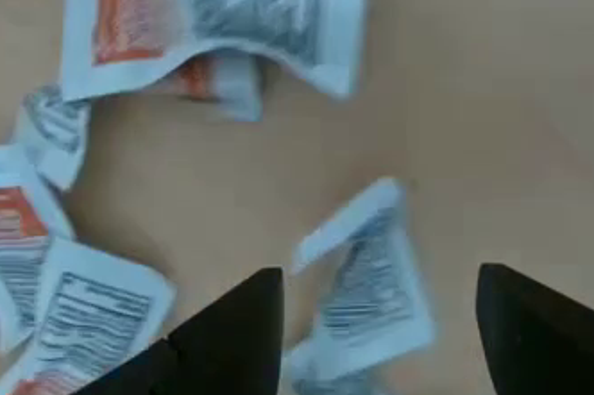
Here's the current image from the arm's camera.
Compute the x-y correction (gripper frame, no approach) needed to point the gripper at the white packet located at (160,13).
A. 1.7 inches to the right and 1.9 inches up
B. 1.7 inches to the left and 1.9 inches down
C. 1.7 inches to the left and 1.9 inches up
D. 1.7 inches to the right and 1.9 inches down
C
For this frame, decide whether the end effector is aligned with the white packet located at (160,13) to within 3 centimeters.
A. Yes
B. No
B
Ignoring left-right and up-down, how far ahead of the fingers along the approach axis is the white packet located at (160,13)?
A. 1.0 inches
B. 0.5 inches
A
